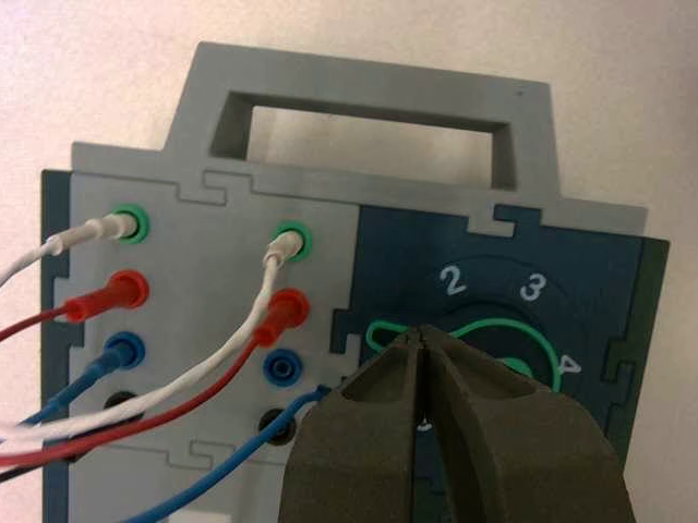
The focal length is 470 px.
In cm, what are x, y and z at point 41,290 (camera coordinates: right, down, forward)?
(-10.8, 1.0, 17.6)

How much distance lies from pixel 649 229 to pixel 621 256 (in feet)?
0.346

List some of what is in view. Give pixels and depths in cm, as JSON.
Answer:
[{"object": "knob", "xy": [496, 336], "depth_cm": 15.5}]

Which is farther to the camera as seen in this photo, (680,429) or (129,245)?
(680,429)

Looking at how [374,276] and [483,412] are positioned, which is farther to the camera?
[374,276]

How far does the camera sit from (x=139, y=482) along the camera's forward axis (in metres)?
0.184

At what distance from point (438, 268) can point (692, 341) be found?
7.16 inches

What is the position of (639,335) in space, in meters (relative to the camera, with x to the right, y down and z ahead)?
(0.103, 0.026, 0.159)

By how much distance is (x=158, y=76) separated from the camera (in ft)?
0.818

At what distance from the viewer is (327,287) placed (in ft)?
0.544

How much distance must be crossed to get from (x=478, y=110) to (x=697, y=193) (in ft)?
0.530

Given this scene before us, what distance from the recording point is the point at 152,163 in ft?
0.545

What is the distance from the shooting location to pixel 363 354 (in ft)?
0.552

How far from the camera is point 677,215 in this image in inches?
9.20

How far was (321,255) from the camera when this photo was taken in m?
0.165

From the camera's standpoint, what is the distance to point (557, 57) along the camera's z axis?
229mm

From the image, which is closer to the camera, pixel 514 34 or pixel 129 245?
pixel 129 245

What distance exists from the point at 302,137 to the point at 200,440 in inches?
5.94
